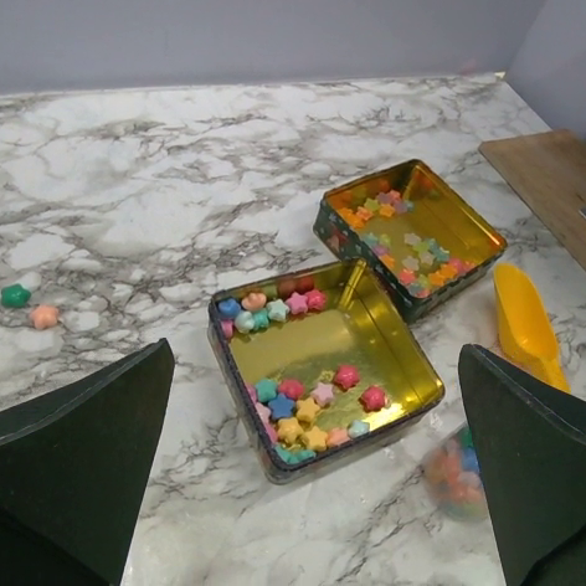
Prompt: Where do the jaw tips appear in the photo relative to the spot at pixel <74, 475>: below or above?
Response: above

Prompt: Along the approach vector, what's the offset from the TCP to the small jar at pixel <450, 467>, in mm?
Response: 66

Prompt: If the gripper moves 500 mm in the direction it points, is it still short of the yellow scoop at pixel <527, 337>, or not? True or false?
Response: false

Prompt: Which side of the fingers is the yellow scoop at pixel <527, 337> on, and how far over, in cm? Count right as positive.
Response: 21.2

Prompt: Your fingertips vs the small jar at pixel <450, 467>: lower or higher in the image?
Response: higher

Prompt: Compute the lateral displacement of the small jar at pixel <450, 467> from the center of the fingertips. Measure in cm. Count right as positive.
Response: 10.0

